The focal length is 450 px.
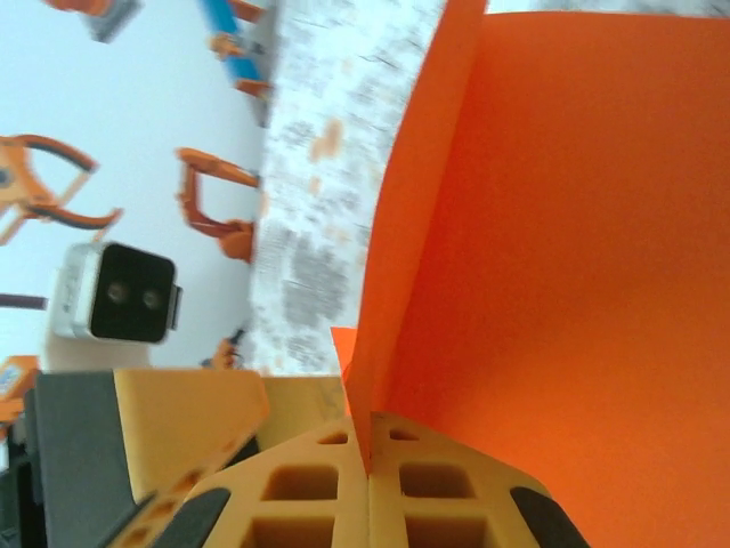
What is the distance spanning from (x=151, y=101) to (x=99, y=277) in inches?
21.25

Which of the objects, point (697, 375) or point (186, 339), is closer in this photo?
point (697, 375)

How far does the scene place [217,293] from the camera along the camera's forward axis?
2.278ft

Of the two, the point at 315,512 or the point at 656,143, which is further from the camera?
the point at 656,143

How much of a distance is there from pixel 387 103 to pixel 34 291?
0.525 m

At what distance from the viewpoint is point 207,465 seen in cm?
11.6

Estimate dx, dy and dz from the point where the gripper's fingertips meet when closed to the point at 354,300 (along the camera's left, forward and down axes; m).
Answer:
(0.011, 0.285, -0.011)

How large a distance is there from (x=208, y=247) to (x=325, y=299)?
0.333 m

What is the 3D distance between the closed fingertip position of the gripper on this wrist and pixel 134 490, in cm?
6.2

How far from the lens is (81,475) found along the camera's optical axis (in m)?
0.117

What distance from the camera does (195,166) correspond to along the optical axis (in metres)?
0.665

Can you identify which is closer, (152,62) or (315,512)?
(315,512)

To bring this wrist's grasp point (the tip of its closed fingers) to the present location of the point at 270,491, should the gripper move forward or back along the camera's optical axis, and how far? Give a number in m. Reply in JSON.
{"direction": "back", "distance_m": 0.026}

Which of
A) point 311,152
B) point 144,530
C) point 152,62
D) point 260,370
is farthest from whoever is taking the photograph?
point 152,62

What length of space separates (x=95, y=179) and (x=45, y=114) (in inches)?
3.72

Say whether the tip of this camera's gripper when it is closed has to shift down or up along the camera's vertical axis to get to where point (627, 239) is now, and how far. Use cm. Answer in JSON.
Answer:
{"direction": "up", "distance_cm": 4.7}

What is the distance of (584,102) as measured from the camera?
174 millimetres

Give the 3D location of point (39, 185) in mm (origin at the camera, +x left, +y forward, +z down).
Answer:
(420, 572, -113)

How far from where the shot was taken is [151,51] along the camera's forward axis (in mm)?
624

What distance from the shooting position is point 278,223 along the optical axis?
0.563 m

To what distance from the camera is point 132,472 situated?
11.0 centimetres

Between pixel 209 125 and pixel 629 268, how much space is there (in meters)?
0.644

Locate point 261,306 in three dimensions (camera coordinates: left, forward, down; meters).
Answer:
(0.139, 0.599, 0.044)

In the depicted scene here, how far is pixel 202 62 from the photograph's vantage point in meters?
0.659

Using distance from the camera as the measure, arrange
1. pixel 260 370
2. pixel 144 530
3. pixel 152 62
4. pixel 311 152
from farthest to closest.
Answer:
pixel 152 62 → pixel 260 370 → pixel 311 152 → pixel 144 530

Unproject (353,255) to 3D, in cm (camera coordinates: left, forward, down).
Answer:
(1.1, 38.4, -1.5)

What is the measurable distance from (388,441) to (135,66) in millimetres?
701
